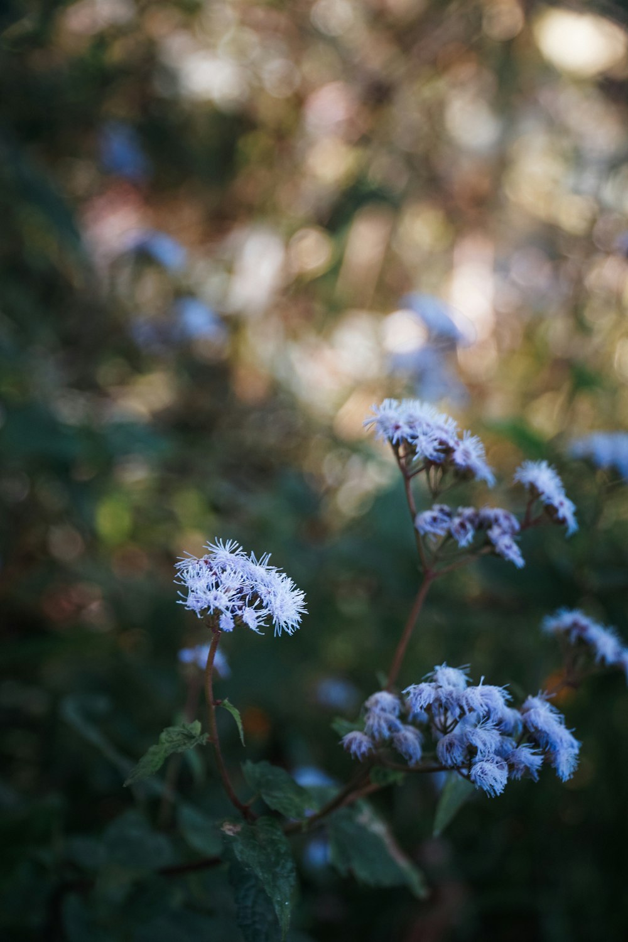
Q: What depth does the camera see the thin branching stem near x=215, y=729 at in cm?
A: 32.2 cm
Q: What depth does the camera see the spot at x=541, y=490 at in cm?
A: 39.1 cm
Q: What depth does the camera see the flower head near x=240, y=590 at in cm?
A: 31.9 cm
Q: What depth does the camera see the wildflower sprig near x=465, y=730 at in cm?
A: 31.9 cm
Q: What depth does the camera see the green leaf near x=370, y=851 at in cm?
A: 37.1 cm
